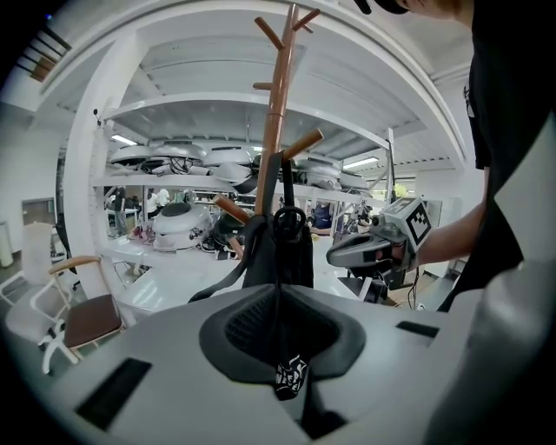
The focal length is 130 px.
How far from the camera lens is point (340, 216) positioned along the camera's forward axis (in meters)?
1.374

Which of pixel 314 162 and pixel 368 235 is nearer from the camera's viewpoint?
pixel 368 235

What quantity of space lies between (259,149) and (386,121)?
7.539 ft

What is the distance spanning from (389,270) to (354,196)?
617mm

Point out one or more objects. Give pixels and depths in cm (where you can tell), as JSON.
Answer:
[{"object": "pole", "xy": [274, 130], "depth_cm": 19.5}, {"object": "backpack", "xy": [280, 252]}, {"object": "white-printed tag", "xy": [291, 376]}]

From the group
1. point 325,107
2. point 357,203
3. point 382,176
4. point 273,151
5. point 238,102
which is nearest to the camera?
point 273,151

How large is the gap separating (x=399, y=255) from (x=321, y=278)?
4.124 feet

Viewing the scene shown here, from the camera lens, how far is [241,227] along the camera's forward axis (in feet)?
2.523

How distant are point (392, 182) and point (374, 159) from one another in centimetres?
267.0

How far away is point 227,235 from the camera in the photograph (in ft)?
2.464

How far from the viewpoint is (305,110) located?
0.561 m

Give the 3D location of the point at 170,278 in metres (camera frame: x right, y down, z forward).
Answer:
(-0.510, 0.265, 0.479)

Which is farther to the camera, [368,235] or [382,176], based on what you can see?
[382,176]

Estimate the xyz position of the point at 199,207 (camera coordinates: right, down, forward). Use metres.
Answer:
(-0.581, -0.105, 0.856)

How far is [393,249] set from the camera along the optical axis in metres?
0.177

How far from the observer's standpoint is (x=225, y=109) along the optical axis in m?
0.560

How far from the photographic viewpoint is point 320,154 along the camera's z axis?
127.7 cm

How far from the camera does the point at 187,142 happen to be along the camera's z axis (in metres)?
0.645
